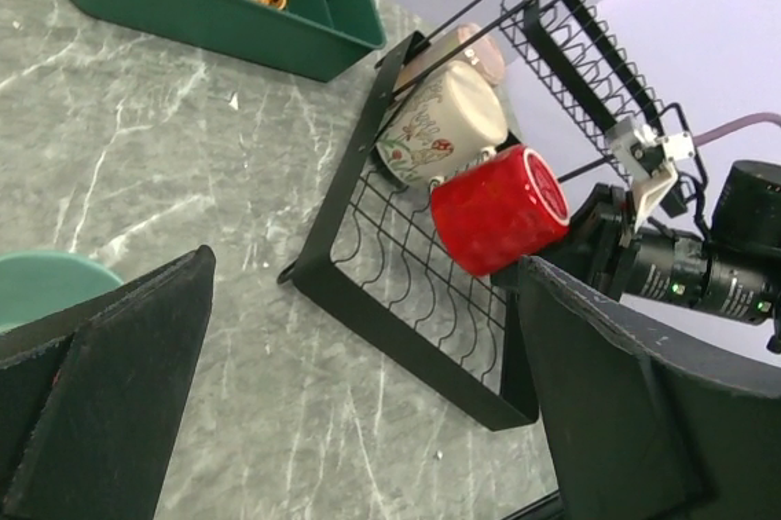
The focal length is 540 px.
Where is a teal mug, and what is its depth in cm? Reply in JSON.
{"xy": [19, 288], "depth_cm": 29.0}
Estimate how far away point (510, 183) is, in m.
0.411
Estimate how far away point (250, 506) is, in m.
0.365
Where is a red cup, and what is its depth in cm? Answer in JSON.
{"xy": [502, 211], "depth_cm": 41.3}
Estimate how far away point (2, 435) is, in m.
0.068
